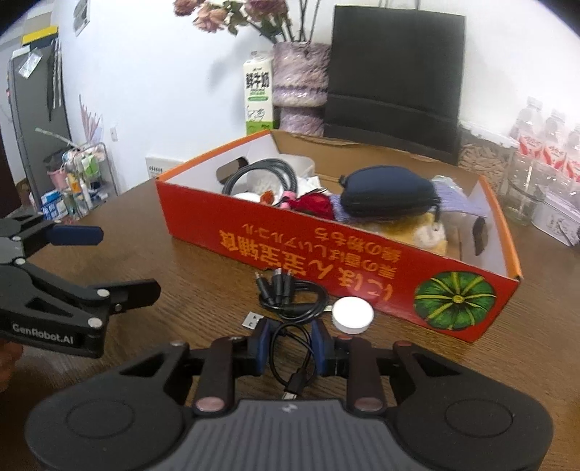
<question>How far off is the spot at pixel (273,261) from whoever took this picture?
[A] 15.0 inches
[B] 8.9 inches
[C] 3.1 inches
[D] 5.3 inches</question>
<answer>B</answer>
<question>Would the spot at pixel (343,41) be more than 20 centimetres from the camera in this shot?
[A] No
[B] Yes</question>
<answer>B</answer>
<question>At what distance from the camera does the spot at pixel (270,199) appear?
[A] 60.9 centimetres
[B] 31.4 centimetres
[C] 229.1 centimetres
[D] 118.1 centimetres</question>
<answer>B</answer>
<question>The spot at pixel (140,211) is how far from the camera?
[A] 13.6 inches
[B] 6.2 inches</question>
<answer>A</answer>
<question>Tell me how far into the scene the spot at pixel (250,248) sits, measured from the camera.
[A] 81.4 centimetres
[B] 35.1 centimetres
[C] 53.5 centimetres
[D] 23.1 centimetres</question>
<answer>D</answer>
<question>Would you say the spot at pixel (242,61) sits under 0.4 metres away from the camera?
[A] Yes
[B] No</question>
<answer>B</answer>
